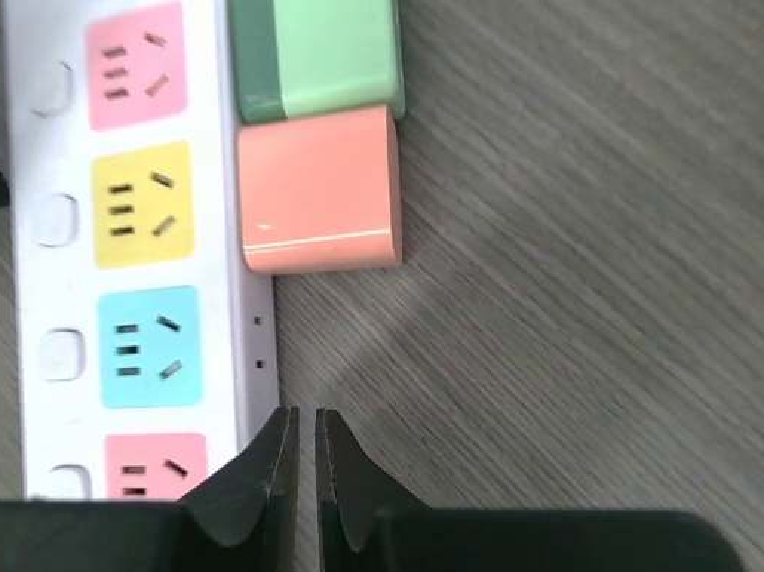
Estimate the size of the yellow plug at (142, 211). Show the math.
Physical size ~ 3.3 cm
Edges: (138, 149), (146, 262)
Size in the image = sqrt((146 - 138)**2 + (262 - 149)**2) = 113 px
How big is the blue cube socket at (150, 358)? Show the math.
Physical size ~ 3.3 cm
Edges: (147, 291), (153, 406)
Size in the image = sqrt((153 - 147)**2 + (406 - 291)**2) = 115 px
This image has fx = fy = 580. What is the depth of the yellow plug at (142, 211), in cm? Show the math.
Depth = focal length * physical size / size in the image = 580 * 3.3 / 113 = 16.9 cm
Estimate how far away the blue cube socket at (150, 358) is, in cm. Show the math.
Depth = focal length * physical size / size in the image = 580 * 3.3 / 115 = 16.6 cm
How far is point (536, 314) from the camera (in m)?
0.164
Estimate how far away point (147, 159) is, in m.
0.167
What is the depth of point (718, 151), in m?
0.151
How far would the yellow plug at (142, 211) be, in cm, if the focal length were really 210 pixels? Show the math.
Depth = focal length * physical size / size in the image = 210 * 3.3 / 113 = 6.1 cm
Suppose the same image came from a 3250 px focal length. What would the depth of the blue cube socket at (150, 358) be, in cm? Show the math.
Depth = focal length * physical size / size in the image = 3250 * 3.3 / 115 = 93.3 cm
